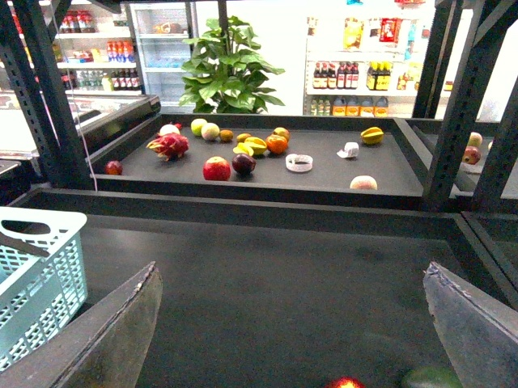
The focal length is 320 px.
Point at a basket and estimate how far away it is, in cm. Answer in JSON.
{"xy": [42, 288], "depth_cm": 50.4}
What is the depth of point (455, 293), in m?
0.084
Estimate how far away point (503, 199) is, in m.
0.844
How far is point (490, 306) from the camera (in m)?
0.076
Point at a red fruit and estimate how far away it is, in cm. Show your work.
Pixel: (216, 167)
Opposite edges: (203, 168), (230, 168)
Span in pixels = 230 - 203 = 27 px
True span: about 9.0 cm
Depth = focal length * true span / span in pixels = 320 * 9.0 / 27 = 106.7 cm
